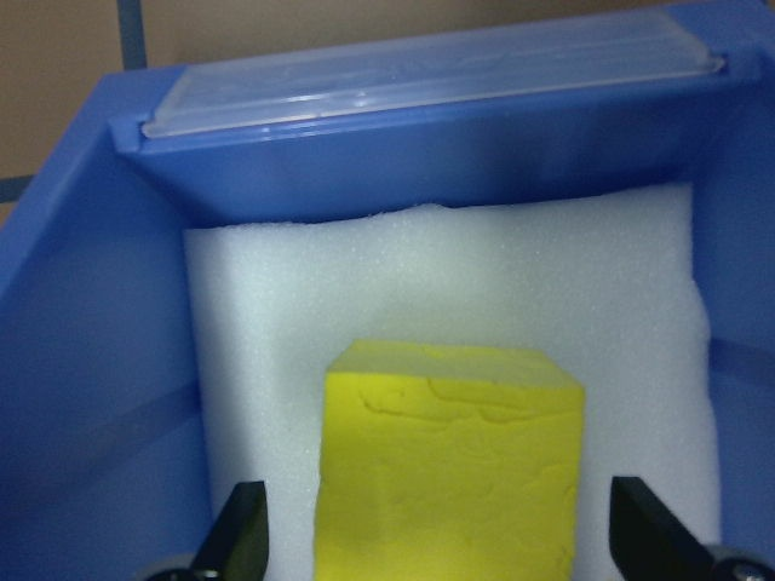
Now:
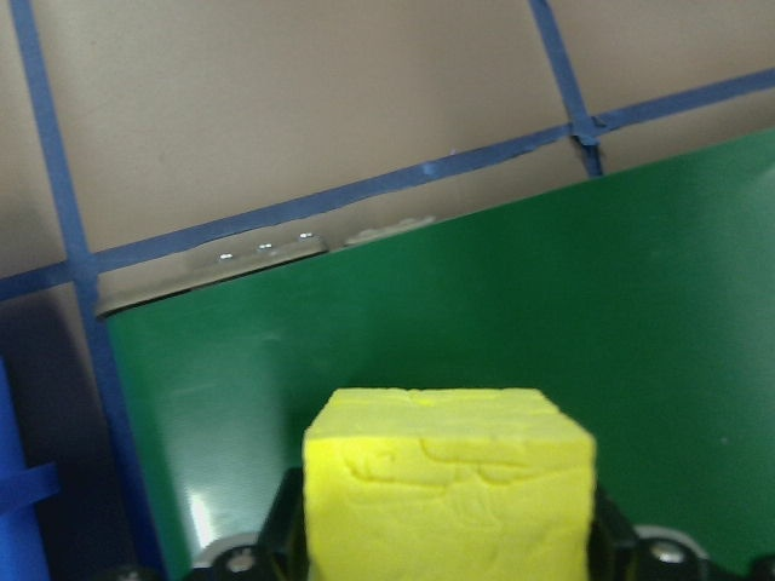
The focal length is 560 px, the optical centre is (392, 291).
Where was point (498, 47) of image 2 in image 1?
out of view
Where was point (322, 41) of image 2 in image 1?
out of view
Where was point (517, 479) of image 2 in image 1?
moved
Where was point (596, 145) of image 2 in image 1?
out of view
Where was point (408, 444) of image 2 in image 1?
moved
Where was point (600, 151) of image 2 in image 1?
out of view
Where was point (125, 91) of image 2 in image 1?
out of view
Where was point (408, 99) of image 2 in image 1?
out of view
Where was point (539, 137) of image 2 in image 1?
out of view
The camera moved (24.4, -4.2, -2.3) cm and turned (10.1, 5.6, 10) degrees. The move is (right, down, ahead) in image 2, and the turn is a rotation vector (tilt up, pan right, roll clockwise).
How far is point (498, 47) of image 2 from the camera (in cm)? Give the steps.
Match in image 1: out of view, so can't triangulate
Depth ≈ 26.8 cm
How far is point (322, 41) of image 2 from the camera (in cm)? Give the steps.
Match in image 1: out of view, so can't triangulate
Depth ≈ 26.6 cm
